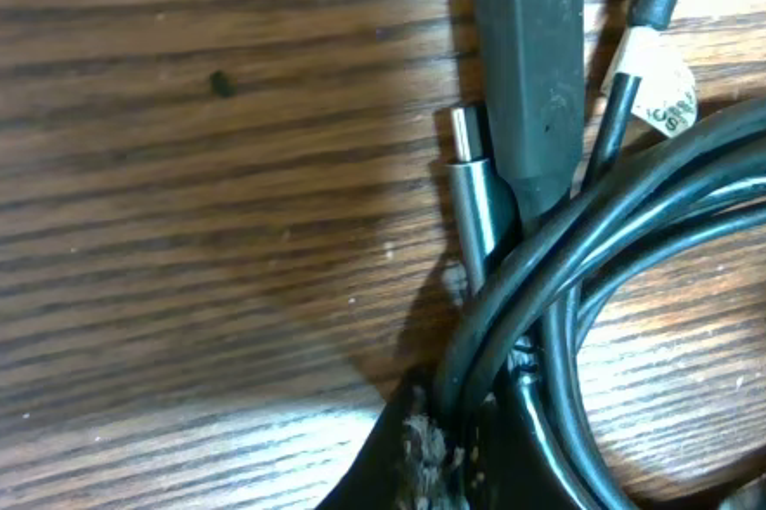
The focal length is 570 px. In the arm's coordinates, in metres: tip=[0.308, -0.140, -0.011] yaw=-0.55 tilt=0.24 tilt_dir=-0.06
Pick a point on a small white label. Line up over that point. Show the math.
Small white label: pixel (664, 104)
Spot straight below the gripper: (452, 388)
Offset right in the image ≈ 0.032 m
Offset up in the image ≈ 0.049 m
Image right, in the arm's axes = (cos(yaw), sin(yaw)) = (cos(-0.55), sin(-0.55)) = (0.853, -0.523)
Image up, in the arm's axes = (-sin(yaw), cos(yaw)) = (0.523, 0.853)
Move = offset right × image right + offset up × image up = 0.032 × (0.853, -0.523) + 0.049 × (0.523, 0.853) = (0.053, 0.025) m
New position = tip + move = (0.308, -0.140) + (0.053, 0.025) = (0.361, -0.115) m
Distance to move = √(0.053² + 0.025²) = 0.059 m
Lined up before moving (within 0.02 m)? 0.059 ≥ 0.02, so no
